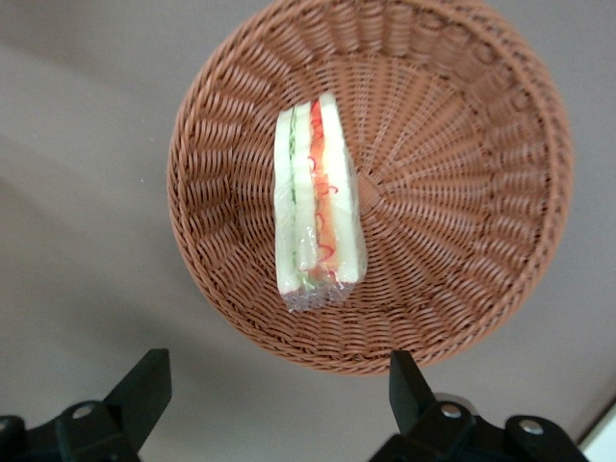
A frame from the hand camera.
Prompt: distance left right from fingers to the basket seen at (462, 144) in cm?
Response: Right 13.3 centimeters

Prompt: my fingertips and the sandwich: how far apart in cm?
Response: Around 9.8 centimeters

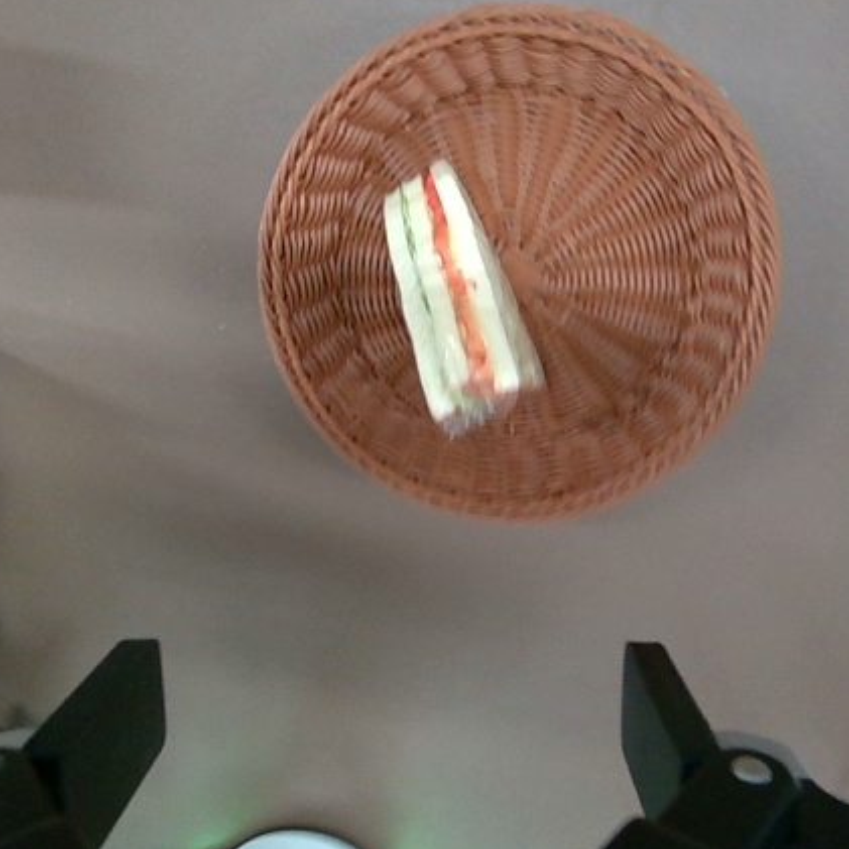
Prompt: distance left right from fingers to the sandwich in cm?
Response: Right 1.4 centimeters

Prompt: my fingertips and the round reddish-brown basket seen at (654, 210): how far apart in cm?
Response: Around 36.4 centimeters

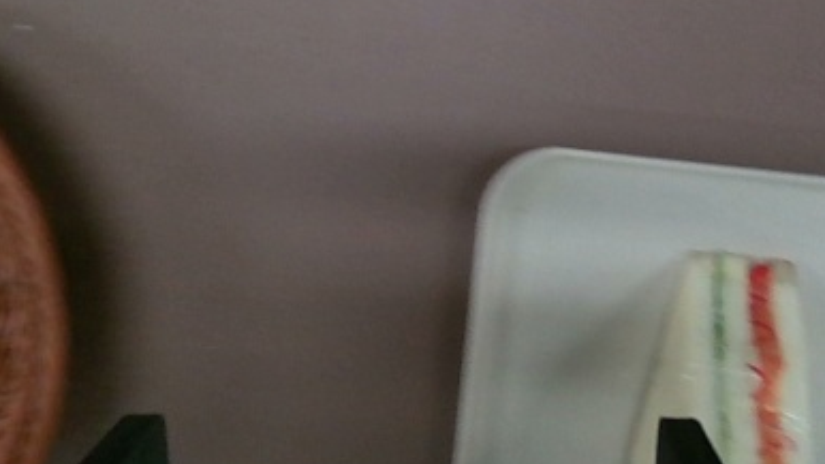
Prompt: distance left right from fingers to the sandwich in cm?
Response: Right 12.0 centimeters

